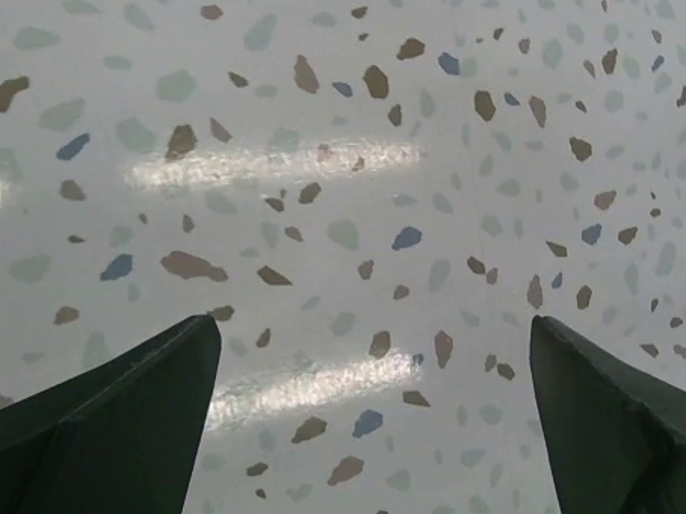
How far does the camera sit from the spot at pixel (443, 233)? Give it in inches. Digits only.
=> 13.3
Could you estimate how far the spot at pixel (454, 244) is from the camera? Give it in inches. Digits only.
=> 13.4
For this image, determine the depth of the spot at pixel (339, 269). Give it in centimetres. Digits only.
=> 31.7
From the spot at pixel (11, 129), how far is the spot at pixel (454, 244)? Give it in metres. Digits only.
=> 0.226
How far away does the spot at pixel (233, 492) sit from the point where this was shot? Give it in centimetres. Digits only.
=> 29.9
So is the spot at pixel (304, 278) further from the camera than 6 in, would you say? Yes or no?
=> Yes.
